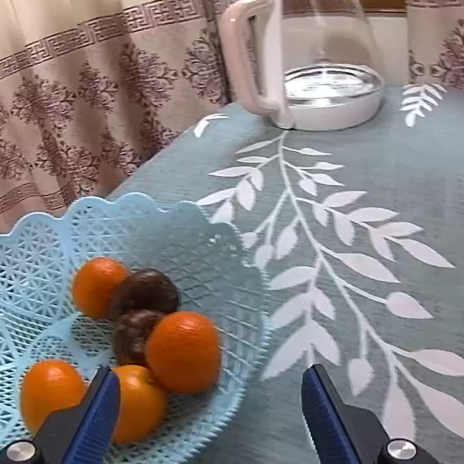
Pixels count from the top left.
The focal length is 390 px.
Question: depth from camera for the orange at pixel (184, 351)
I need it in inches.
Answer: 7 inches.

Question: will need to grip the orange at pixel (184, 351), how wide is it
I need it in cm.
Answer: 3 centimetres.

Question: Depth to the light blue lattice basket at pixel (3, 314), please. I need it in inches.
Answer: 10 inches.

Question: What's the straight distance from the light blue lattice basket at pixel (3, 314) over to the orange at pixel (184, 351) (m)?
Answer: 0.15 metres.

